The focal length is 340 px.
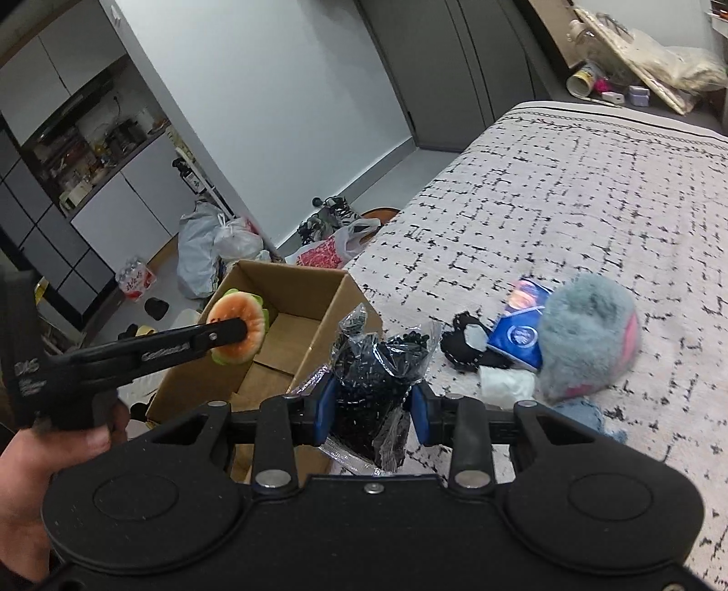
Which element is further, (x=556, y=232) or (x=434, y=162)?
(x=434, y=162)

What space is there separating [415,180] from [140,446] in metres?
1.539

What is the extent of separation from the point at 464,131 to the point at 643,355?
1.445 m

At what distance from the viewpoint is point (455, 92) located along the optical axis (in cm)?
124.4

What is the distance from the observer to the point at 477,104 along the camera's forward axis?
47.76 inches

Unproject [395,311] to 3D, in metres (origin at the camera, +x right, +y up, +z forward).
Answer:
(0.023, -0.012, 0.364)

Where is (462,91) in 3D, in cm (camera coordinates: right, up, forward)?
(37.6, 88.6, 121.2)

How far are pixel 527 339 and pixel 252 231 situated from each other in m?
1.284

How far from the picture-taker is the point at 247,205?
1.221 metres

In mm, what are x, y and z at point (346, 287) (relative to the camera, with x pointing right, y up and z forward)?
(-22, 10, 272)

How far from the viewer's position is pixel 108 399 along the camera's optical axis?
0.503 feet

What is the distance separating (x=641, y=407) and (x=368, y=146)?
153.8 cm

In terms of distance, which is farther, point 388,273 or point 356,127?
point 356,127

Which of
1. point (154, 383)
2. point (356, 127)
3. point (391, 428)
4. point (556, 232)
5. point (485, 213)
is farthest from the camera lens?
point (356, 127)

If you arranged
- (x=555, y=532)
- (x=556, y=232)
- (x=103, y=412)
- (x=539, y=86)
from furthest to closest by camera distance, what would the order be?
(x=539, y=86) > (x=556, y=232) > (x=103, y=412) > (x=555, y=532)

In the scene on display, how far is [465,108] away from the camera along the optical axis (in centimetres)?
127.6

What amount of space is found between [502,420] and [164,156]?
8.165 ft

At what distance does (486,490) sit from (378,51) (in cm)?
172.9

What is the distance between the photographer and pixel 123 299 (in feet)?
6.647

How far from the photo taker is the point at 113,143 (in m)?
1.721

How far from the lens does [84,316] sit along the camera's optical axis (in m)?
2.124

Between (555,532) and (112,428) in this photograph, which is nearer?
(555,532)

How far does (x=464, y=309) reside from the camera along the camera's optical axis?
1.076 ft
